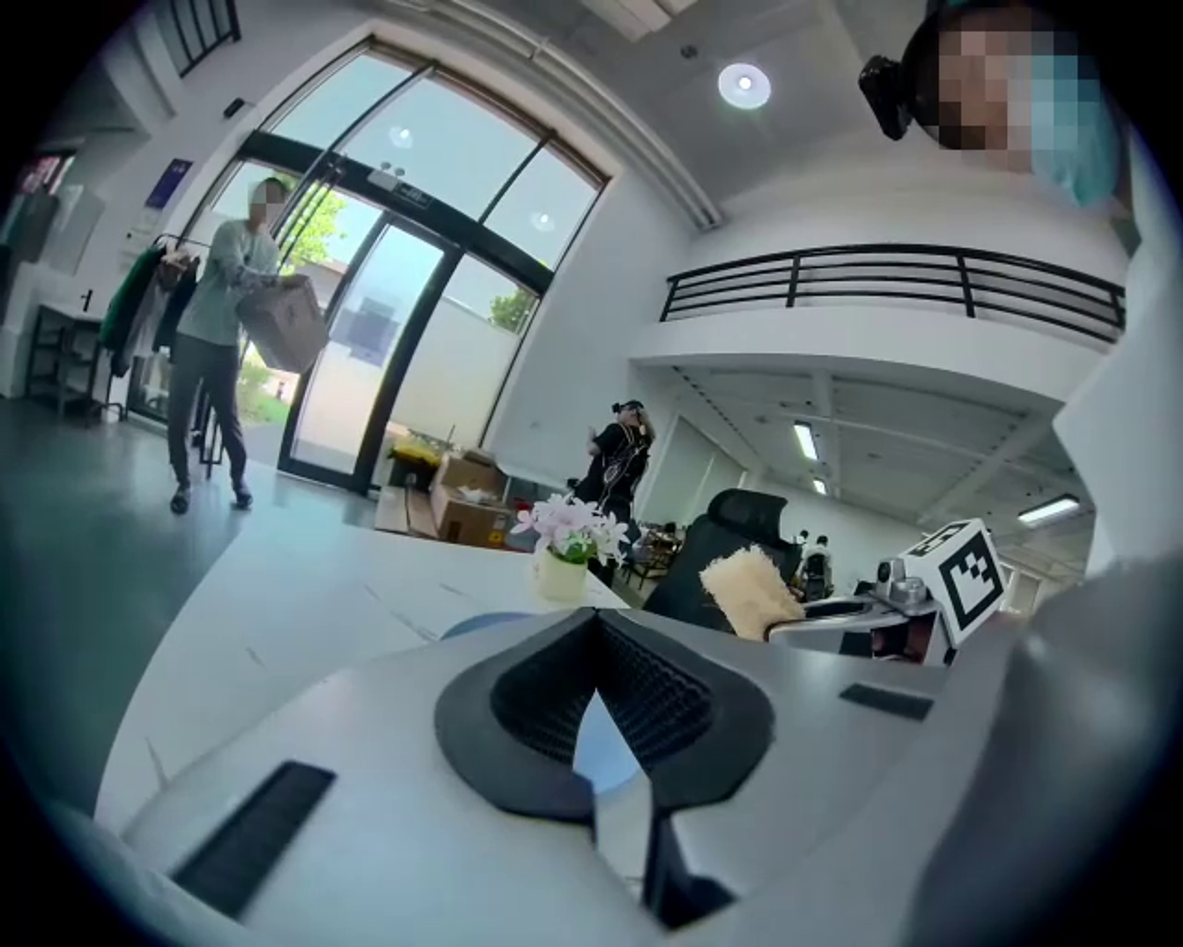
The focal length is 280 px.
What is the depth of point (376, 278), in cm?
174.4
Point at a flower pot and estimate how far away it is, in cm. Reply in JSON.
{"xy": [561, 579], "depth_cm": 51.0}
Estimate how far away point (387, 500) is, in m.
1.710
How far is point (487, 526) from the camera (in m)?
1.866
